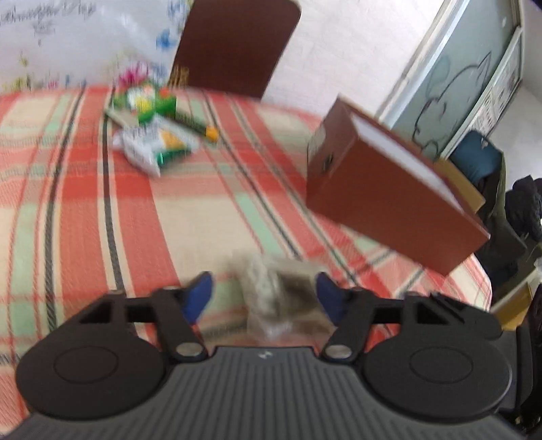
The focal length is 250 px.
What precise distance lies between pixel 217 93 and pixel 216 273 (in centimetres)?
33.0

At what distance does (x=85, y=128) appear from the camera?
0.20m

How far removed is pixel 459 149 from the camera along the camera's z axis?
1146 millimetres

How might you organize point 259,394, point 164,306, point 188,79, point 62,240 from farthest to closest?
point 188,79, point 62,240, point 164,306, point 259,394

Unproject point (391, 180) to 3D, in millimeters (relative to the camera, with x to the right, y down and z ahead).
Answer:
(126, -38, 224)

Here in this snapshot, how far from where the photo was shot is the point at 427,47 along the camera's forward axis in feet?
1.75

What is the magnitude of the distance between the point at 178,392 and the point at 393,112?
34.38 inches

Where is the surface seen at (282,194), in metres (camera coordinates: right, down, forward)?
(0.020, -0.026, 0.268)

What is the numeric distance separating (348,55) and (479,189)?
50.87 inches

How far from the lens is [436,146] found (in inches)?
42.56

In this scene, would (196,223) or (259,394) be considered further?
(196,223)

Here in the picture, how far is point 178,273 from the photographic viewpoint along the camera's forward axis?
6.13 inches

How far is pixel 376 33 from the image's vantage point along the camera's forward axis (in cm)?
45.2

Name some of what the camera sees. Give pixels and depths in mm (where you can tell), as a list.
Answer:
- open brown box (390, 203): 242 mm
- bag (271, 291)

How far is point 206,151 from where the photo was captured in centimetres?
26.5

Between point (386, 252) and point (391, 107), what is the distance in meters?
0.62

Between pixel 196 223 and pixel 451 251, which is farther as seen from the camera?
pixel 451 251

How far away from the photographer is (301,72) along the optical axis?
1.560ft
